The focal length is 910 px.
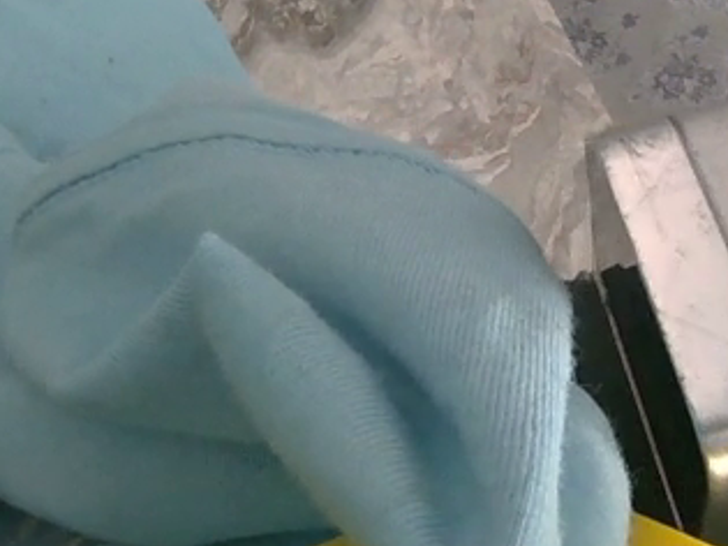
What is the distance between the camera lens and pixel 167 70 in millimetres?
343

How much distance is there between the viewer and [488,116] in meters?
0.52

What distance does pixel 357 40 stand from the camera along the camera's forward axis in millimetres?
456

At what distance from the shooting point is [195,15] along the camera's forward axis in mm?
359

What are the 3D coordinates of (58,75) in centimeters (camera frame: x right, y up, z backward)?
(-10.2, 6.7, -32.0)

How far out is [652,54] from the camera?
64.4 cm

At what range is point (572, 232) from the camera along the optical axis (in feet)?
1.82

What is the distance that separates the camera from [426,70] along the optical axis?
48.9cm

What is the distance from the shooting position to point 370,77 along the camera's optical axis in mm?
459

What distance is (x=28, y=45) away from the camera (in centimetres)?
31.5
